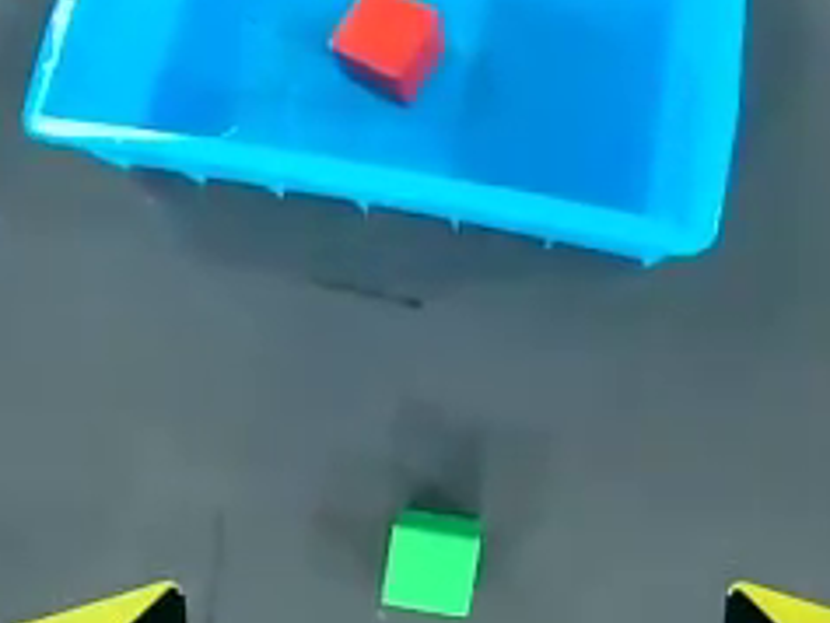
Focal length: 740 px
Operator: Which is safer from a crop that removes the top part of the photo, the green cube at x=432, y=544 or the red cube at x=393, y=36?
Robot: The green cube.
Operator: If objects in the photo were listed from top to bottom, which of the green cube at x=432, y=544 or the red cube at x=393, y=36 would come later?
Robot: The green cube.
